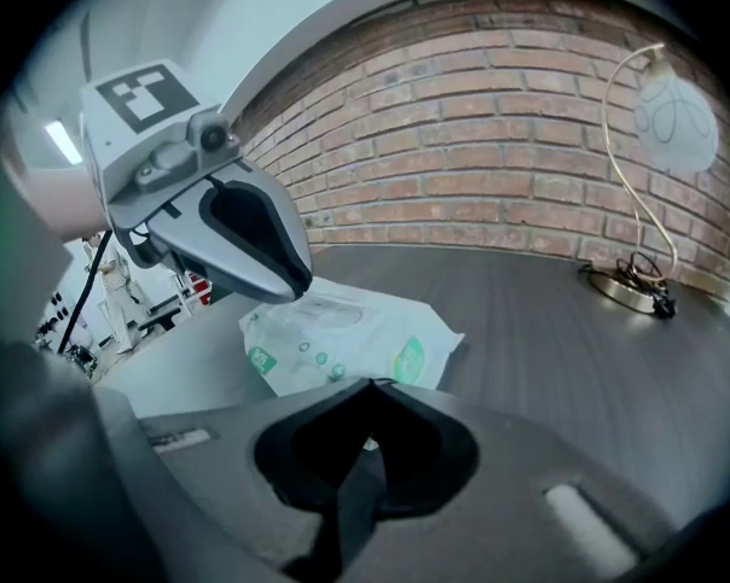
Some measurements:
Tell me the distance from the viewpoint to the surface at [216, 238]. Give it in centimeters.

8.9 centimetres

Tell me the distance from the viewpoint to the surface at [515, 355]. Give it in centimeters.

13.3 centimetres

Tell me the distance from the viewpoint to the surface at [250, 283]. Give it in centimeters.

9.8 centimetres

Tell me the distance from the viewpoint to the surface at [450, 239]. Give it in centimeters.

42.1 centimetres

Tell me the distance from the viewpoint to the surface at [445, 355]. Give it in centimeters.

12.7 centimetres

